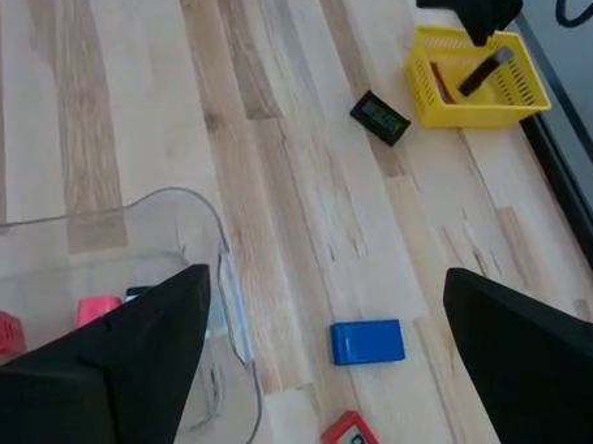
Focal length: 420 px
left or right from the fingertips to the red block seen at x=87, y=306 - left
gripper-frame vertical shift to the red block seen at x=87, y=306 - 12 cm down
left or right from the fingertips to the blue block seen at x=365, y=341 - right
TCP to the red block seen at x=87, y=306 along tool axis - 17 cm
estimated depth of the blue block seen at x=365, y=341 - 37 cm
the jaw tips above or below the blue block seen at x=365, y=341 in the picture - above
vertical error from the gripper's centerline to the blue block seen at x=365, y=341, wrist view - 18 cm down
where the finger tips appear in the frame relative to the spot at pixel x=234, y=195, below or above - below
